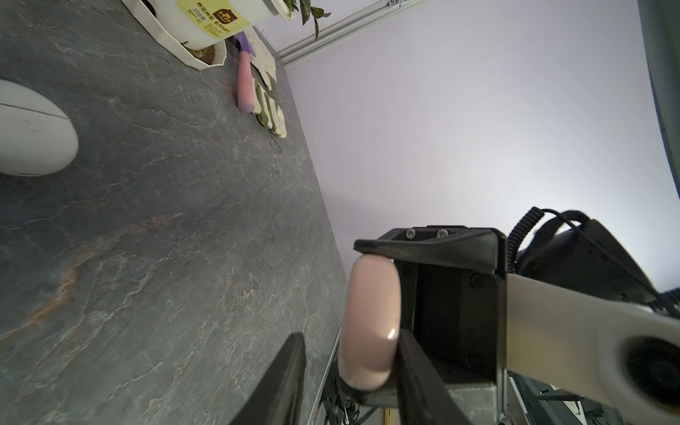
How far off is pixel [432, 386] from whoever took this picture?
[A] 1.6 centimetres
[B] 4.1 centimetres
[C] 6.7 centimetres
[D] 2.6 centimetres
C
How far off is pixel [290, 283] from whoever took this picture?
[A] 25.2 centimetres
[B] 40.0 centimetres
B
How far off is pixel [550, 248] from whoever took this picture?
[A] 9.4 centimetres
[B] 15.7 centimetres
B
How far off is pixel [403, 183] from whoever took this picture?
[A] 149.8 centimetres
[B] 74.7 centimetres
B
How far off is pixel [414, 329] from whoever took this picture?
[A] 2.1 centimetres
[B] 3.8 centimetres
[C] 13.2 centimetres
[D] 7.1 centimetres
C
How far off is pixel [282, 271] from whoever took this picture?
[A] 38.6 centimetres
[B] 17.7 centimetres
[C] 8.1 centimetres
A
